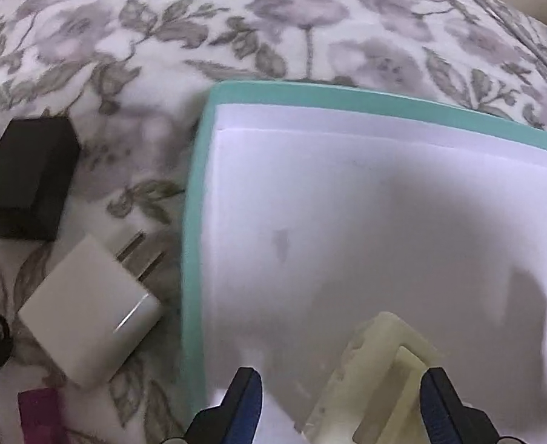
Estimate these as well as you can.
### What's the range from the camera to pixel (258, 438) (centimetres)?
About 12.2 centimeters from the camera.

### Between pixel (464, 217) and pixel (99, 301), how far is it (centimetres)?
Just about 16.9 centimeters.

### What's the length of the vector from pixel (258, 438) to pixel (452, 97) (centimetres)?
roughly 22.3 centimeters

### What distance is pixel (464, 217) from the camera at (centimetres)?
About 17.2 centimeters.

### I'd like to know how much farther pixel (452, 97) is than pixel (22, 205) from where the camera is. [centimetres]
About 8.9 centimeters further away.

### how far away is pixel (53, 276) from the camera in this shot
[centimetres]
I'd say 11.8 centimeters.

